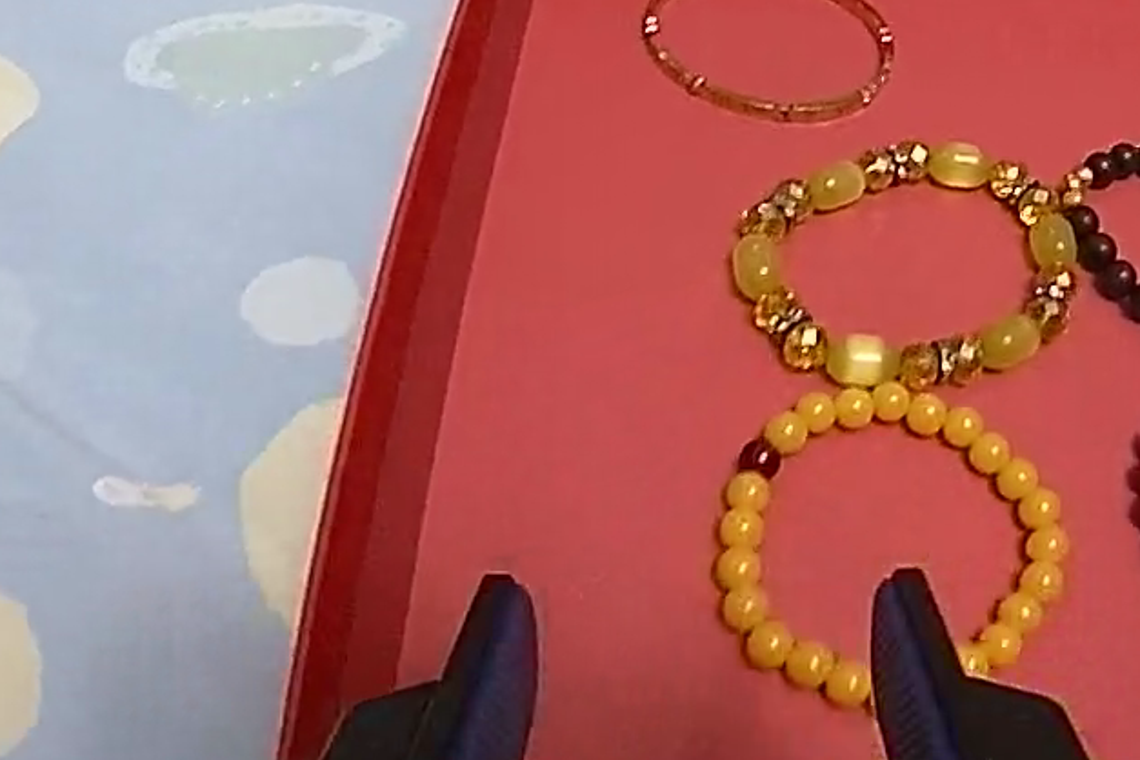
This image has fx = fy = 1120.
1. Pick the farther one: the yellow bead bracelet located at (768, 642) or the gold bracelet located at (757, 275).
I think the gold bracelet.
